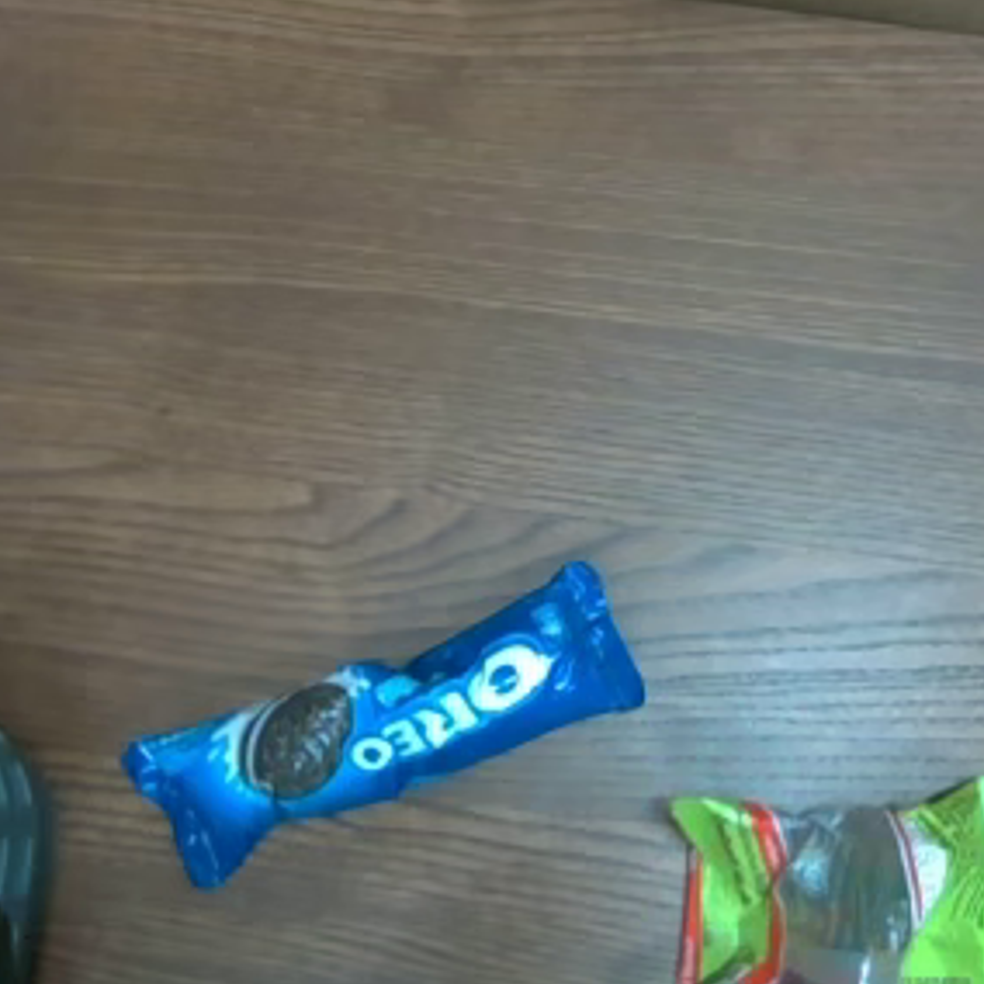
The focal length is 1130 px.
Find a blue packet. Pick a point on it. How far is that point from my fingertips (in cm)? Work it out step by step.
Where the fingertips would meet: pixel (576, 950), depth ≈ 9.5 cm
Blue packet: pixel (320, 753), depth ≈ 42.1 cm
Forward = object depth − fingertip depth = 42.1 − 9.5 = 32.6 cm
Right of the fingertips ≈ -9.9 cm
Down from the fingertips ≈ 4.2 cm
Distance = √(forward² + right² + down²) = √(32.6² + (-9.9)² + 4.2²) = 34.3 cm
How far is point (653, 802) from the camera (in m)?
0.450
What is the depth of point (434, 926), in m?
0.441
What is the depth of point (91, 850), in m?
0.446
